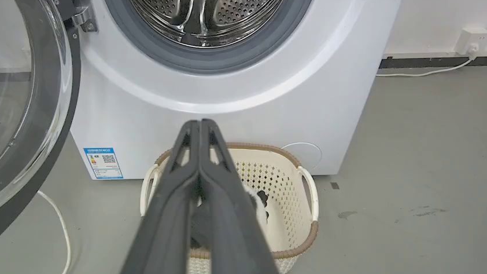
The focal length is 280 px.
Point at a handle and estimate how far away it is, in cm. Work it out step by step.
Position in the image: (303, 171)
Endpoints: (304, 169), (318, 216)
Apparent size = sqrt((318 - 304)^2 + (216 - 169)^2) = 49 px
Real size ≈ 8.9 cm
Depth = focal length * real size / apparent size = 280 * 8.9 / 49 = 50.9 cm
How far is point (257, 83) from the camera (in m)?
0.533
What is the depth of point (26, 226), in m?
0.638
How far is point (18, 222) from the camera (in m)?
0.643
